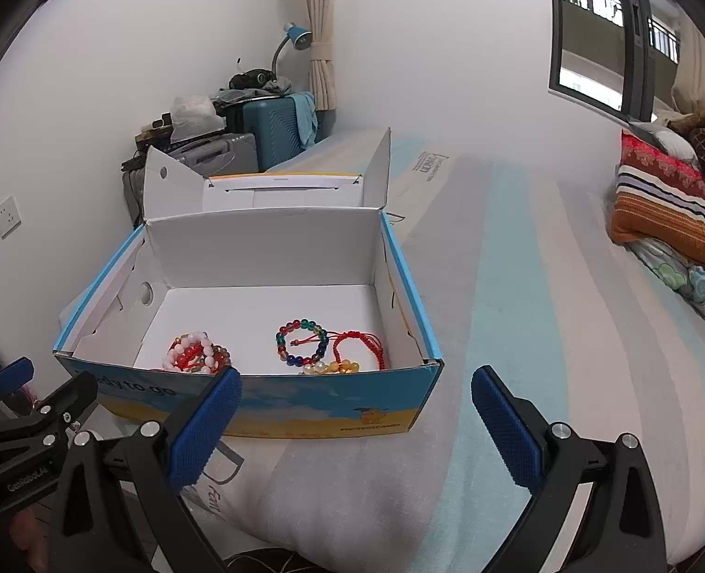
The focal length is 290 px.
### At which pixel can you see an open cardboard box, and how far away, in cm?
column 269, row 406, 18.9 centimetres

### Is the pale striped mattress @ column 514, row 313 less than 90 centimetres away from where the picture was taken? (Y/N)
Y

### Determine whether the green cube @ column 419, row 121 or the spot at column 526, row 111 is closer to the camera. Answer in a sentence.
I don't see any green cube in this image.

